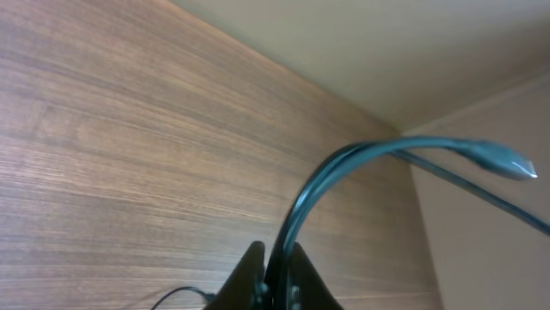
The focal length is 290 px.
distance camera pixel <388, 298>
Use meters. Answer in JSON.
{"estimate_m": 0.639}
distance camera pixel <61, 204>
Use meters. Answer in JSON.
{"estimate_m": 0.324}
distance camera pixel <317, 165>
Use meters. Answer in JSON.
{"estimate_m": 0.641}
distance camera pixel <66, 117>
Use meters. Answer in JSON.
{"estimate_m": 0.358}
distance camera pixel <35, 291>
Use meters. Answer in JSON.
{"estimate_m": 0.286}
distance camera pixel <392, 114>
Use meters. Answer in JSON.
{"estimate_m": 0.905}
